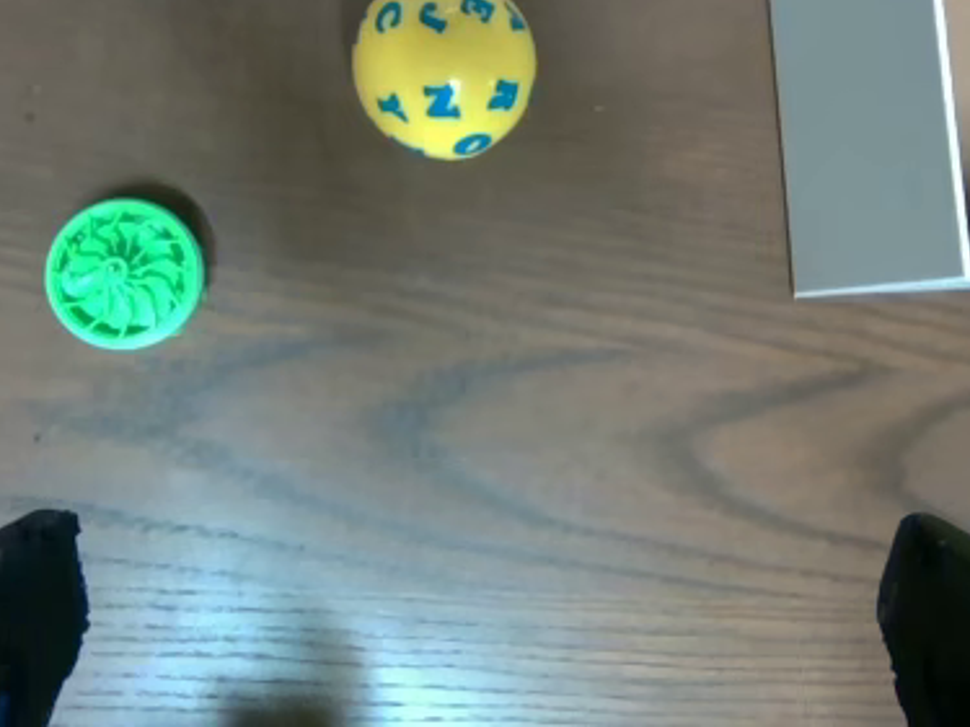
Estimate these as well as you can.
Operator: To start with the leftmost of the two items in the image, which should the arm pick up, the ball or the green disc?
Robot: the green disc
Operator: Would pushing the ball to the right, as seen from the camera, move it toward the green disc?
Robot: no
